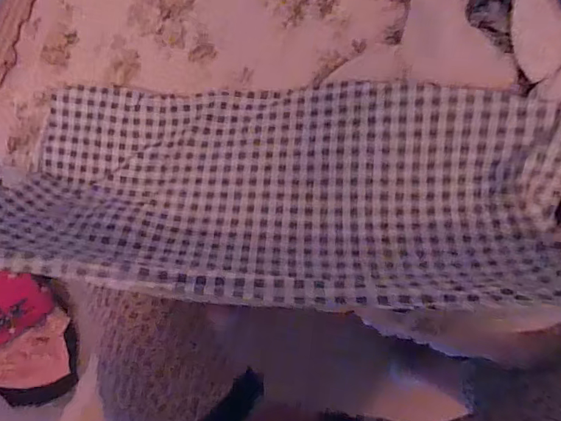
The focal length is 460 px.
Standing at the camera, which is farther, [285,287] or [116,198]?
[116,198]

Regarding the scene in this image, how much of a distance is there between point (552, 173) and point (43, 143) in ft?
2.134

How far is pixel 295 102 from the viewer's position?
25.56 inches

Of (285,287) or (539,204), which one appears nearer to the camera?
(285,287)

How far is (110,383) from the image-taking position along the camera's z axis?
1.667 feet

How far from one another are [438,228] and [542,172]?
0.125 meters

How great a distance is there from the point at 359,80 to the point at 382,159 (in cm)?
11.6

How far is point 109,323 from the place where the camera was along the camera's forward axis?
522 millimetres

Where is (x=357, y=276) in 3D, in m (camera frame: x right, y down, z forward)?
(0.089, 0.080, 0.560)

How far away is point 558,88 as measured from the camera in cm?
58.4

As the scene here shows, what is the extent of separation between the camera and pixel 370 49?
0.680 meters

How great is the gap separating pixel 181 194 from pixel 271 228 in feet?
0.427

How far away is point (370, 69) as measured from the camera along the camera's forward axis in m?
0.657

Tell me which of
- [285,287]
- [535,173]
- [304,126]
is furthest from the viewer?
[304,126]

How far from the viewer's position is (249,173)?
62.5 cm

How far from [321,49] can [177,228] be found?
1.076 feet

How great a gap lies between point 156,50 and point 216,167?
19.8 cm

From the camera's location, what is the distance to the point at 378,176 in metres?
0.615

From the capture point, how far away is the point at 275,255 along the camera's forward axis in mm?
579

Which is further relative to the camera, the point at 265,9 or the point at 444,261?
the point at 265,9

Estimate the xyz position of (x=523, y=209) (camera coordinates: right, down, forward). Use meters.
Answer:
(0.280, 0.001, 0.583)

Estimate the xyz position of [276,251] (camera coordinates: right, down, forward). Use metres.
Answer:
(-0.008, 0.053, 0.583)

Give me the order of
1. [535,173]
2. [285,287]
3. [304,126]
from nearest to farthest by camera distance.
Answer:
[285,287] → [535,173] → [304,126]
